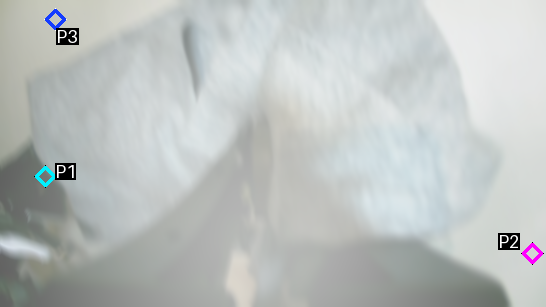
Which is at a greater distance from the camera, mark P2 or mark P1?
Mark P1
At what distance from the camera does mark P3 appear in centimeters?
About 22.6 cm
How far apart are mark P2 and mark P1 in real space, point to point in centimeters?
About 38.4 cm
